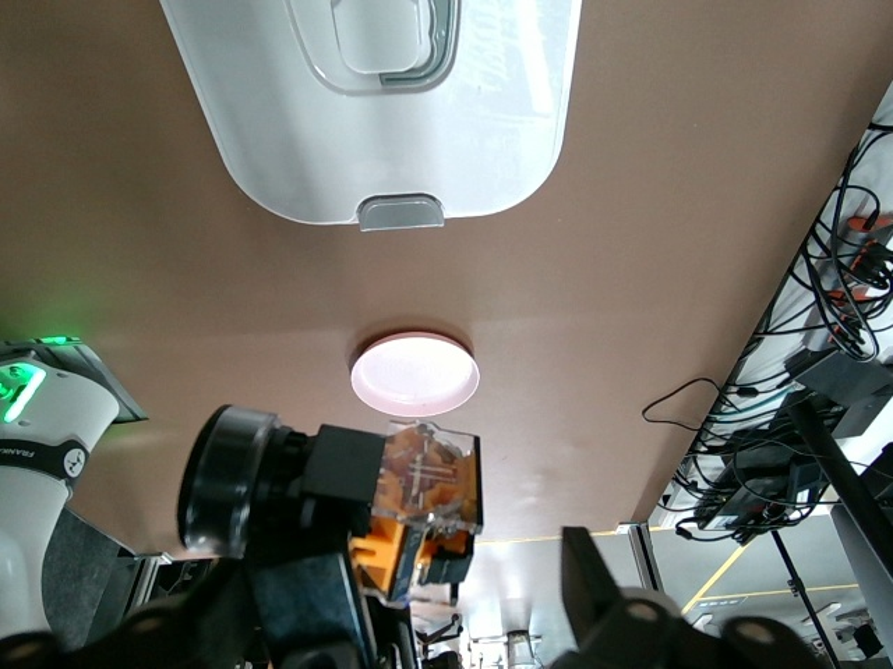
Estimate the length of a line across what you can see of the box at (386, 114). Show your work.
Real size ~ 23.3 cm
Opposite edges: (204, 114), (565, 114)
Size in pixels = 565 - 204 = 361 px
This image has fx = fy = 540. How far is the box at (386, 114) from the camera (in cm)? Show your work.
Depth = focal length * real size / size in pixels = 540 * 23.3 / 361 = 34.9 cm
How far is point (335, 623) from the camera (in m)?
0.147
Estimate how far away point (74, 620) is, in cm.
101.5
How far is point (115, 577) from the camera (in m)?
1.156
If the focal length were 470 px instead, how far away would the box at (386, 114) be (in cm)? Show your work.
Depth = focal length * real size / size in pixels = 470 * 23.3 / 361 = 30.3 cm
